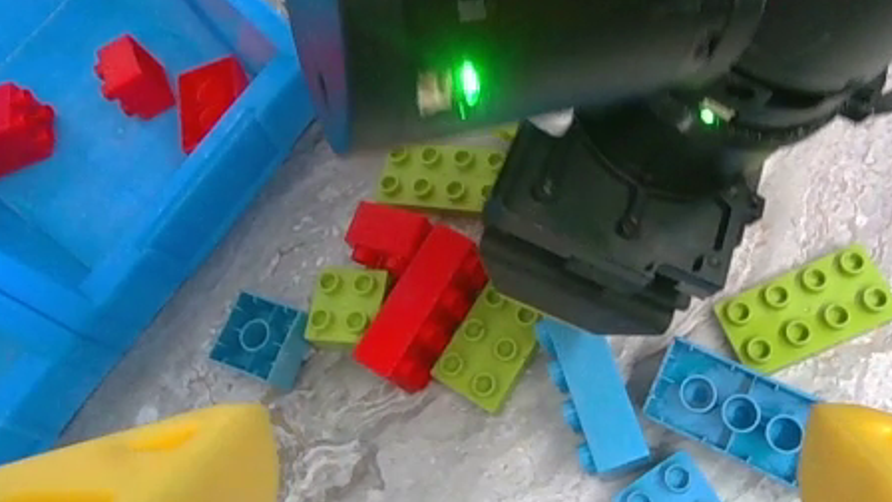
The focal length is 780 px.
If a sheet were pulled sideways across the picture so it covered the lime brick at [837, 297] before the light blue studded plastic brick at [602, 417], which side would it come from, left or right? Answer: right
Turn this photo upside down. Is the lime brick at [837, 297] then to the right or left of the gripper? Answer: left
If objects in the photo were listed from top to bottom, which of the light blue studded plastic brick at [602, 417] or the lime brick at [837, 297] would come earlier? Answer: the lime brick
